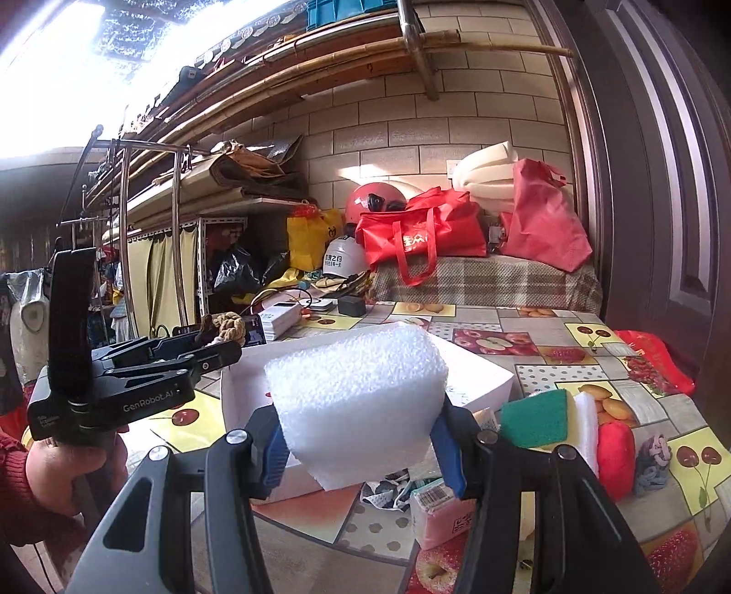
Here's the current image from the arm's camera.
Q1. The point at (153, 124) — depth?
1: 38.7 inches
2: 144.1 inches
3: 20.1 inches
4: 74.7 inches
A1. 1: 38.7 inches

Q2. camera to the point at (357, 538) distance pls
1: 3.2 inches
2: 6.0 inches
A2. 2: 6.0 inches

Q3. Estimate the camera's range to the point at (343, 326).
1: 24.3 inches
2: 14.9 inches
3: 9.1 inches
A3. 1: 24.3 inches

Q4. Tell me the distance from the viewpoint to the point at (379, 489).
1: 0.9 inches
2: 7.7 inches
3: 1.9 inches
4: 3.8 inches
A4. 2: 7.7 inches

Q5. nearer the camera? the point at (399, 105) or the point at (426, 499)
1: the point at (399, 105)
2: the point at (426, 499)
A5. 2: the point at (426, 499)

